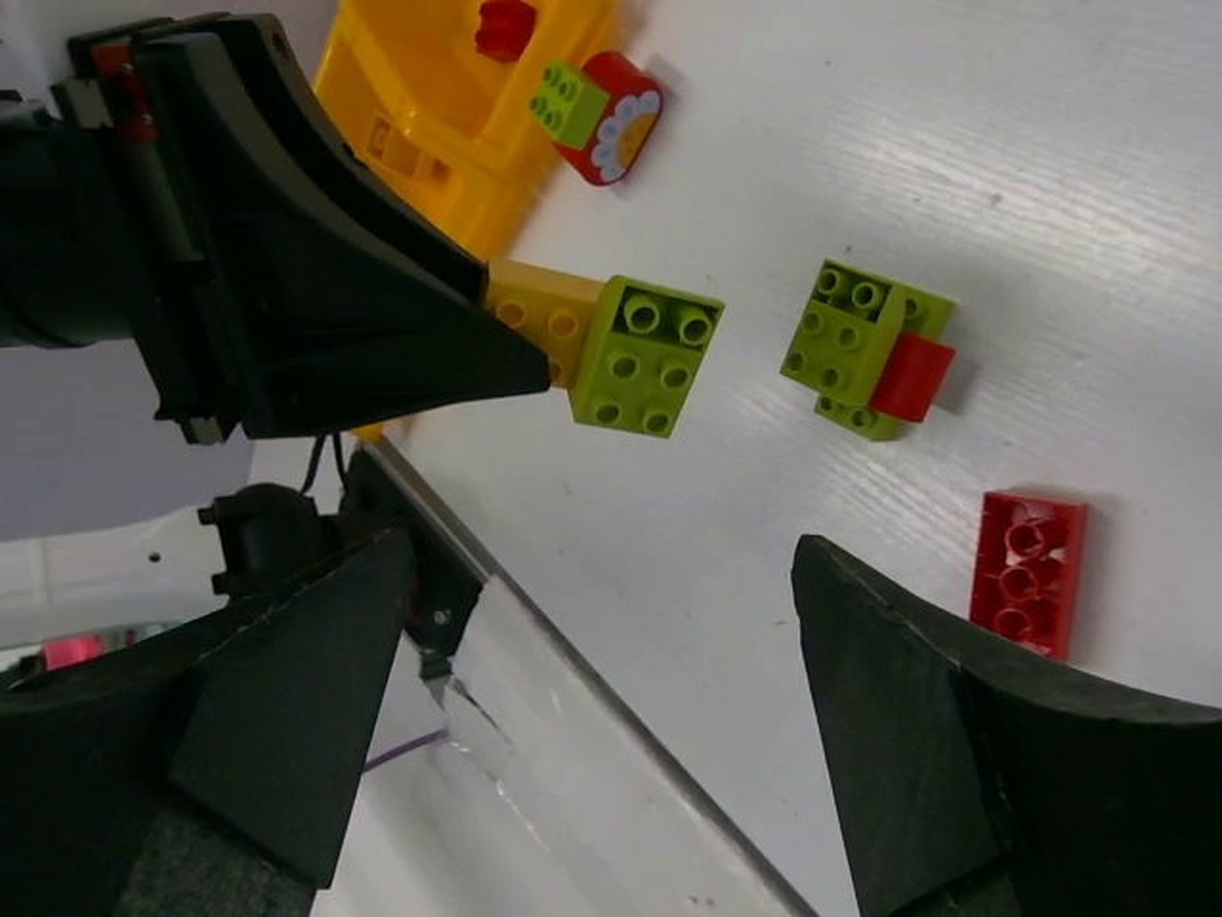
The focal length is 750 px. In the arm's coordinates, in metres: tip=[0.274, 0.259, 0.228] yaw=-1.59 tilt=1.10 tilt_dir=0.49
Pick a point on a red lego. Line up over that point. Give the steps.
Red lego: at (1028, 554)
Where the gripper would land: (984, 507)
Gap right in the image ≈ 0.022 m
Gap up in the image ≈ -0.016 m
Image right, in the arm's axes = (cos(yaw), sin(yaw)) = (cos(-1.59), sin(-1.59)) = (-0.019, -1.000)
Image up, in the arm's axes = (-sin(yaw), cos(yaw)) = (1.000, -0.019)
Move = gap right × image right + gap up × image up = 0.022 × (-0.019, -1.000) + (-0.016) × (1.000, -0.019) = (-0.016, -0.022) m
New position = tip + move = (0.274, 0.259) + (-0.016, -0.022) = (0.258, 0.237) m
Length of the move = √((-0.016)² + (-0.022)²) = 0.027 m
Lined up before the move (within 0.02 m)? 0.027 ≥ 0.02, so no
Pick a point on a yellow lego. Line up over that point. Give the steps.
Yellow lego: at (545, 304)
Where the gripper would land: (984, 507)
Gap right in the image ≈ -0.064 m
Gap up in the image ≈ 0.065 m
Image right, in the arm's axes = (cos(yaw), sin(yaw)) = (cos(-1.59), sin(-1.59)) = (-0.019, -1.000)
Image up, in the arm's axes = (-sin(yaw), cos(yaw)) = (1.000, -0.019)
Move = gap right × image right + gap up × image up = -0.064 × (-0.019, -1.000) + 0.065 × (1.000, -0.019) = (0.066, 0.063) m
New position = tip + move = (0.274, 0.259) + (0.066, 0.063) = (0.340, 0.322) m
Length of the move = √(0.066² + 0.063²) = 0.091 m
Lined up before the move (within 0.02 m)? 0.091 ≥ 0.02, so no
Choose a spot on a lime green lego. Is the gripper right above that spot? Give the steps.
Lime green lego: at (569, 106)
Where the gripper would land: (984, 507)
Gap right in the image ≈ -0.174 m
Gap up in the image ≈ 0.200 m
Image right, in the arm's axes = (cos(yaw), sin(yaw)) = (cos(-1.59), sin(-1.59)) = (-0.019, -1.000)
Image up, in the arm's axes = (-sin(yaw), cos(yaw)) = (1.000, -0.019)
Move = gap right × image right + gap up × image up = -0.174 × (-0.019, -1.000) + 0.200 × (1.000, -0.019) = (0.203, 0.170) m
New position = tip + move = (0.274, 0.259) + (0.203, 0.170) = (0.477, 0.429) m
Length of the move = √(0.203² + 0.170²) = 0.265 m
Lined up (within 0.02 m)? 0.265 ≥ 0.02, so no
